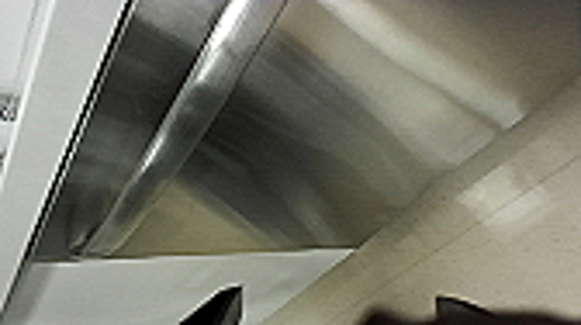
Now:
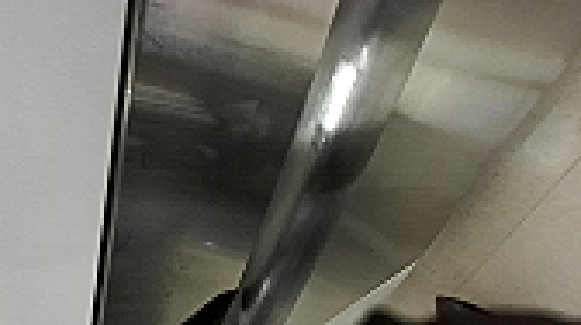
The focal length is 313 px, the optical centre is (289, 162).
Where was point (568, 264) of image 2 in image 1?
[472, 287]
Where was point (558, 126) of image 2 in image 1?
[504, 170]
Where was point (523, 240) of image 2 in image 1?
[445, 258]
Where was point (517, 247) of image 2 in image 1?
[438, 262]
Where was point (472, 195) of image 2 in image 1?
[418, 209]
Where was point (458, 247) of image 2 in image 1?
[392, 250]
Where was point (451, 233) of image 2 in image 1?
[390, 237]
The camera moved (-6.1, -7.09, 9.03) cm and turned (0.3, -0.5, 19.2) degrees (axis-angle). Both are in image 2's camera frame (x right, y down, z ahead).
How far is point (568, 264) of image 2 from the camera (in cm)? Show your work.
Match in image 1: (472, 287)
Lens distortion: small
With the camera's turn undone = (472, 287) rotated by (-0.3, 0.5, -19.2) degrees = (507, 221)
Shift in x = 507 - 568 = -61 px
Pixels from centre = 507 - 289 = 218 px
Depth = (focal length * move right - pixels from centre * move ahead) / shift = (313 * (-6.1) - 218 * 9.03) / (-61) = (-1909.3 - 1968.54) / (-61) = -3877.84 / (-61) = 63.6 cm
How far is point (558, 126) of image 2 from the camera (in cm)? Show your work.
Match in image 1: (504, 170)
Lens distortion: small
With the camera's turn undone = (504, 170) rotated by (-0.3, 0.5, -19.2) degrees = (499, 100)
Shift in x = 499 - 558 = -59 px
Pixels from centre = 499 - 289 = 210 px
Depth = (focal length * move right - pixels from centre * move ahead) / shift = (313 * (-6.1) - 210 * 9.03) / (-59) = (-1909.3 - 1896.3) / (-59) = -3805.6 / (-59) = 64.5 cm
